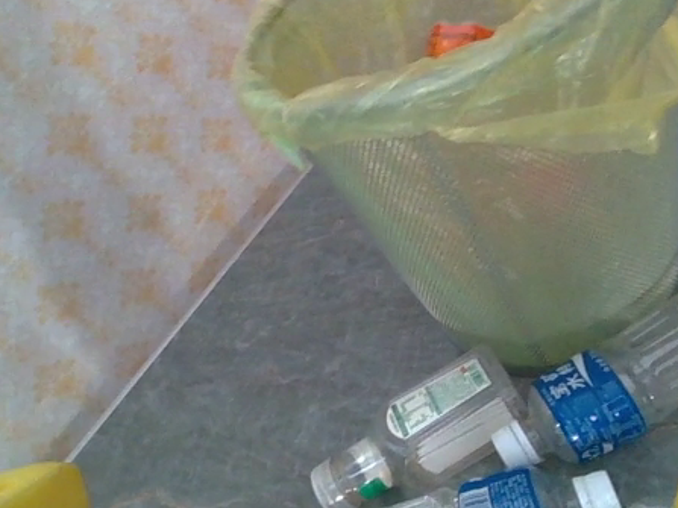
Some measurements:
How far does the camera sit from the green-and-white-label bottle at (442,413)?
The camera is 397mm from the green-and-white-label bottle at (442,413).

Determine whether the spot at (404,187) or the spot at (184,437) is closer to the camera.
Closer: the spot at (404,187)

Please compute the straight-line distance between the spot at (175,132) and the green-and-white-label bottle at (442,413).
It's about 524mm.

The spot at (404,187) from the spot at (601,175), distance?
My estimate is 103mm.

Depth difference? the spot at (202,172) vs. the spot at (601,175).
That's about 494mm.

